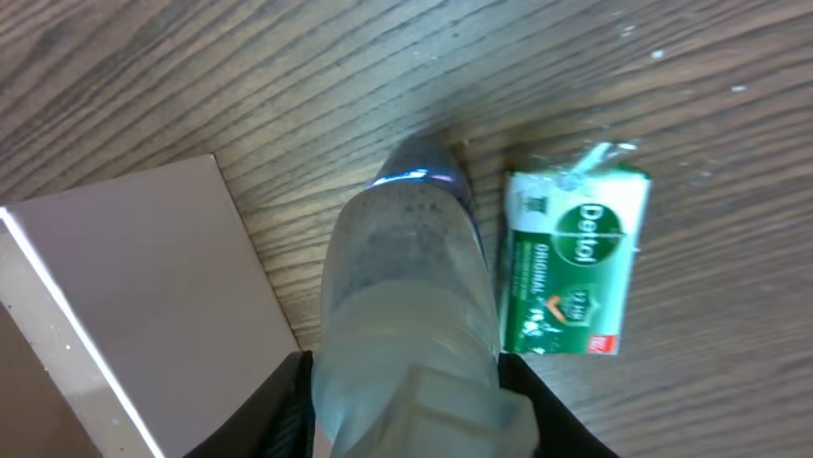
Looking at the picture, what's the actual width of the green soap bar seen at (574,228)? No need to be exact. 5 centimeters.
Along the viewing direction, how far away is the green soap bar seen at (574,228)? No need to be exact. 17 centimeters.
